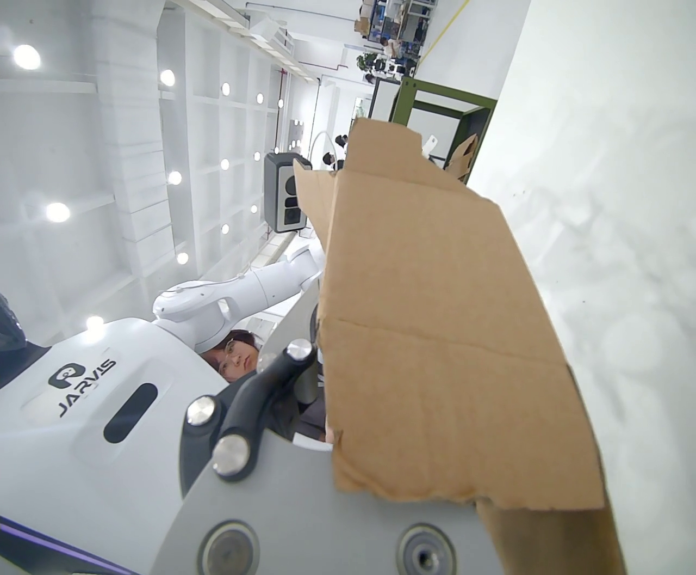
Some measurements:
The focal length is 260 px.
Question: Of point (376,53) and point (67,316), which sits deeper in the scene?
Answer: point (376,53)

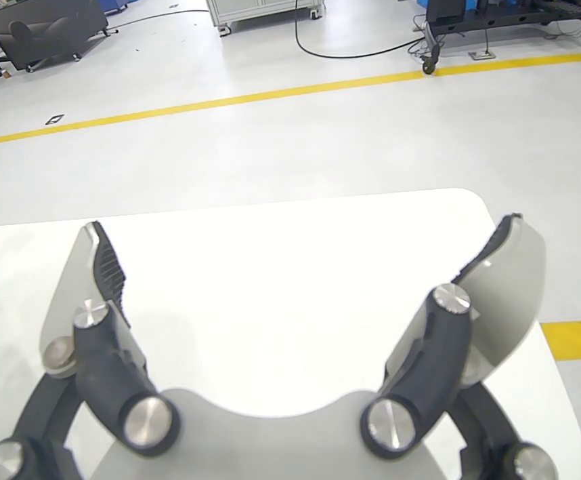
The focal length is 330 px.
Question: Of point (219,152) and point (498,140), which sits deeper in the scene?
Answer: point (219,152)

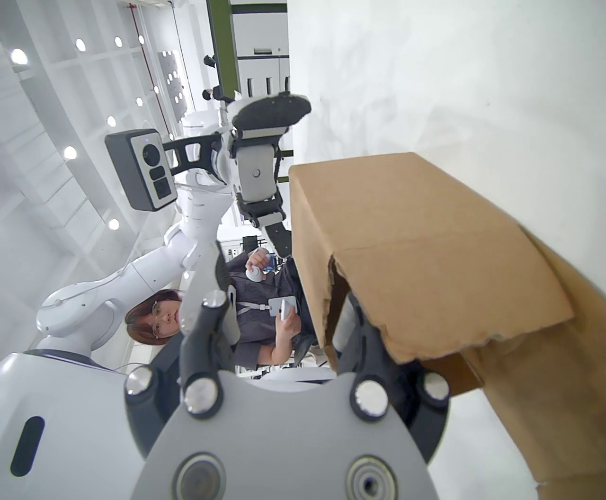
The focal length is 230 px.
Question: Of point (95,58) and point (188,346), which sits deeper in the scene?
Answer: point (95,58)

